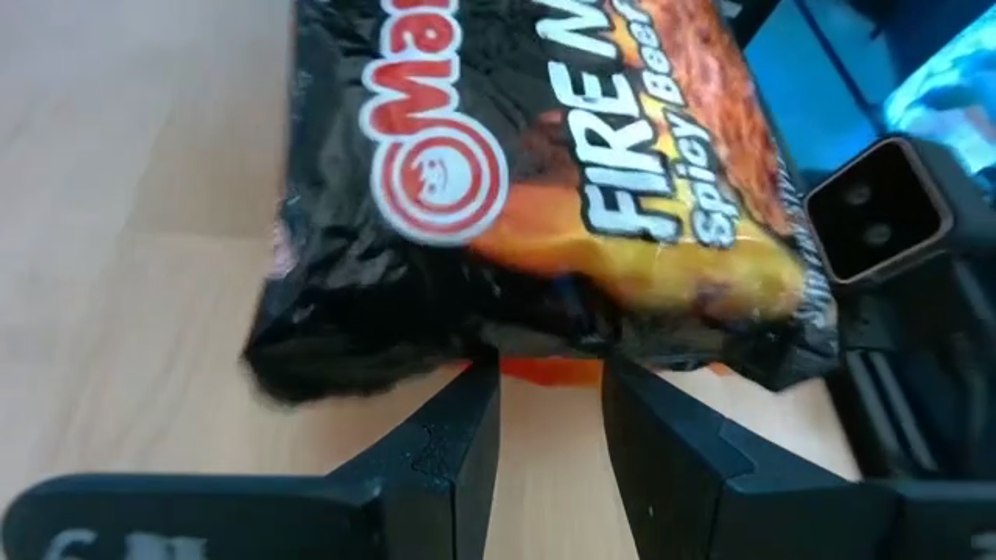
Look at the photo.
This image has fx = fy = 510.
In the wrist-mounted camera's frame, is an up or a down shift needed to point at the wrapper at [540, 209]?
up
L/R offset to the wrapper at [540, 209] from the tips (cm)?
0.3 cm to the left
